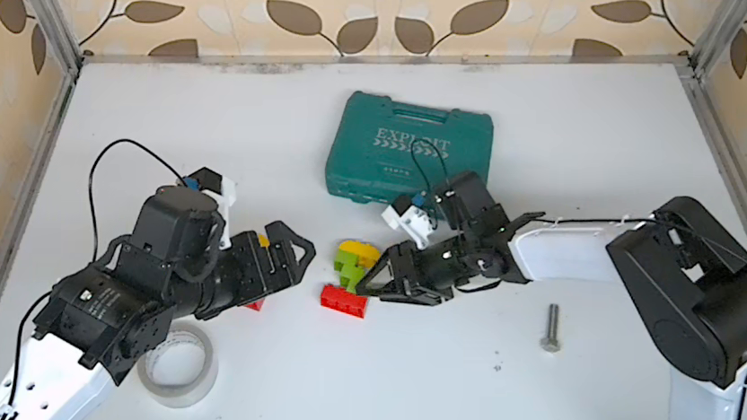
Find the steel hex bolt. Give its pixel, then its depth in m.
(550, 342), 0.881 m
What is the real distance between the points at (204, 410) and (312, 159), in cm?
40.1
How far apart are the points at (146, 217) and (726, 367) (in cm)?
47.9
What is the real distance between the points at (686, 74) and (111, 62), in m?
1.079
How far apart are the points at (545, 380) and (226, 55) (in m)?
0.777
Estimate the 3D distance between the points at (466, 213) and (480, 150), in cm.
27.7
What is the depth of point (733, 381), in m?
0.533
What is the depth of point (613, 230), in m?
0.597
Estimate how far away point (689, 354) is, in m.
0.523
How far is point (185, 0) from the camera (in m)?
1.162
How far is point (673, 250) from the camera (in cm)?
58.1
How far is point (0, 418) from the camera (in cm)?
45.5
